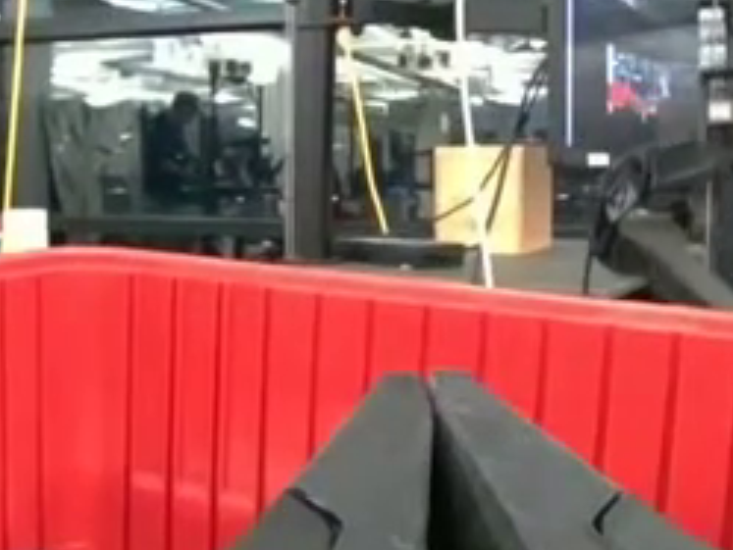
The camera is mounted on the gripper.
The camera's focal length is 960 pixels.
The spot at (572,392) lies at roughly 0.494 m from the camera.
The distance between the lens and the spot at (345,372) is 0.542 m.
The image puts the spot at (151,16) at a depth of 3.782 m.
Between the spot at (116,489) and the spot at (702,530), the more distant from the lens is the spot at (116,489).
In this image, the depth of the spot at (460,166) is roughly 1.408 m.
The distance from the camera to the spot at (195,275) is 0.576 m.
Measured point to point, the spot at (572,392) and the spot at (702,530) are 0.091 m apart.
